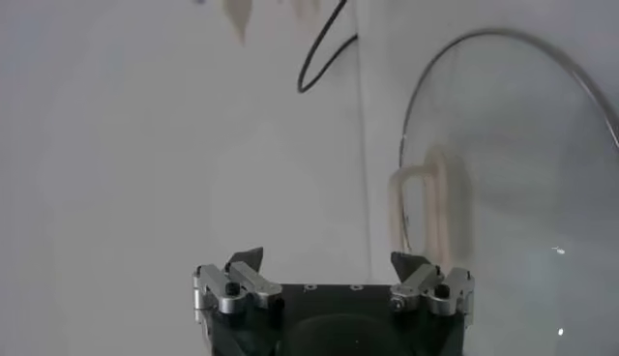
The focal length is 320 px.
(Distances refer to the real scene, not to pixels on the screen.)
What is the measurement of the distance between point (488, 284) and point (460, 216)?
61mm

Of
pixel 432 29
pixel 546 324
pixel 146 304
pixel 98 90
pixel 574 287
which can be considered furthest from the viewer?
pixel 146 304

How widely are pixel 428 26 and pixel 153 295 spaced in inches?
23.62

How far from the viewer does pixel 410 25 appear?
1.131 feet

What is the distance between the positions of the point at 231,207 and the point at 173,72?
0.794 ft

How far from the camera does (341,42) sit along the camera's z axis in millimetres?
529

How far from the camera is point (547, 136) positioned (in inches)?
7.41

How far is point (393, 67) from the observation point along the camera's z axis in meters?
0.403

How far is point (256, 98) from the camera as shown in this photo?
1.743 ft

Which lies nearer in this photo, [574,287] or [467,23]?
[574,287]

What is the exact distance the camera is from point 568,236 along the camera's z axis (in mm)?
183

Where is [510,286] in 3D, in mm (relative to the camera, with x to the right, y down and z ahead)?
(146, 79, 232)

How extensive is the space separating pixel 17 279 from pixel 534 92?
74.7 cm

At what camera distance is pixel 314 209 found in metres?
0.578

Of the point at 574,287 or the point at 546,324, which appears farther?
the point at 546,324

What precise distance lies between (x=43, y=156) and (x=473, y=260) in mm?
631

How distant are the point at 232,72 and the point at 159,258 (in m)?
0.349

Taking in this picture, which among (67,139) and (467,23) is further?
(67,139)

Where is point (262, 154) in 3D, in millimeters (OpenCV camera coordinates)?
(-83, -43, 549)

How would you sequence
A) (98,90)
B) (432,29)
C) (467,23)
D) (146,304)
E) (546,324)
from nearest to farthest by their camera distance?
(546,324) → (467,23) → (432,29) → (98,90) → (146,304)

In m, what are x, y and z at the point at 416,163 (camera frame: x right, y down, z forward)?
(0.119, -0.017, 0.360)

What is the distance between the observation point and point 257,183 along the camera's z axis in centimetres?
55.8

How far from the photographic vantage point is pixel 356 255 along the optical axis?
23.78 inches
